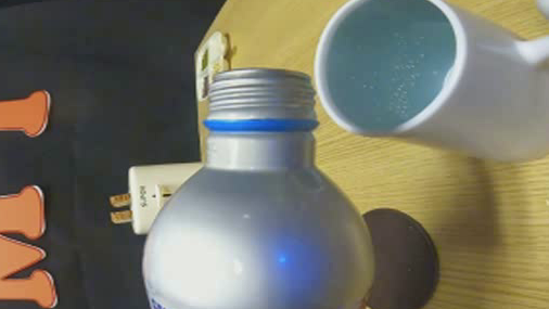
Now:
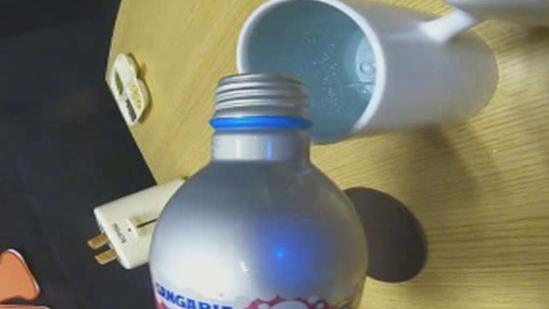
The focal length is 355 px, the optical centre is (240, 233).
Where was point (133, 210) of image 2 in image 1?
[165, 179]
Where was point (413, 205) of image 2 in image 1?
[439, 240]
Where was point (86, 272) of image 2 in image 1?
[96, 227]
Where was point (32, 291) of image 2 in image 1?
[36, 230]
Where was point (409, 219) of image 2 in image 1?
[430, 253]
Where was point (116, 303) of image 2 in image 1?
[113, 267]
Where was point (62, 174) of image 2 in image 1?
[116, 129]
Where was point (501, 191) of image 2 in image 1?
[534, 245]
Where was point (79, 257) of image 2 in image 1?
[96, 210]
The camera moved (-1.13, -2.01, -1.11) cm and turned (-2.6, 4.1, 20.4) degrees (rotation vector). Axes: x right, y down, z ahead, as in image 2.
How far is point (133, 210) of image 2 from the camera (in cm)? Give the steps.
Match in image 1: (165, 179)
Lens distortion: too large to triangulate
Depth ≈ 39.0 cm
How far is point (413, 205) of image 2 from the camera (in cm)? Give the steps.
Match in image 1: (439, 240)
Lens distortion: too large to triangulate
Depth ≈ 18.6 cm
